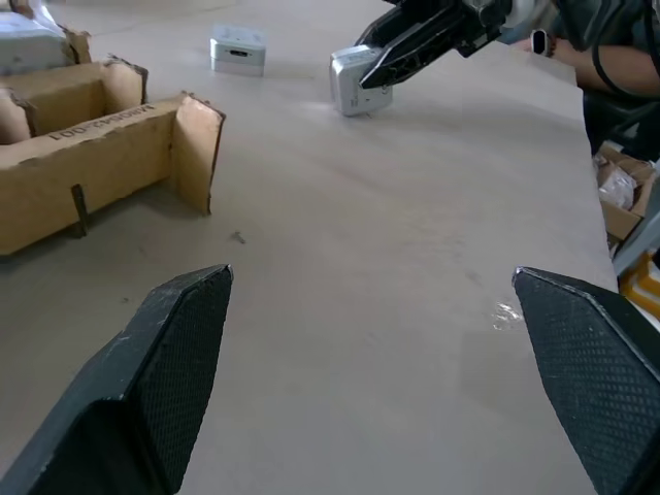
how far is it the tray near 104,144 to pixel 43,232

Straight line: 3.8 cm.

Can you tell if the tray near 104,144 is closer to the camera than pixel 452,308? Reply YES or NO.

YES.

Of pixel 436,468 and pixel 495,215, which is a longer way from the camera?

Pixel 495,215 is the more distant one.

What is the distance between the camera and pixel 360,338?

Around 15.1 cm.

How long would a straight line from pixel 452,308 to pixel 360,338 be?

My estimate is 4.7 cm.

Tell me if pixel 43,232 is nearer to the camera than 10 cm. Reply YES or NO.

NO.

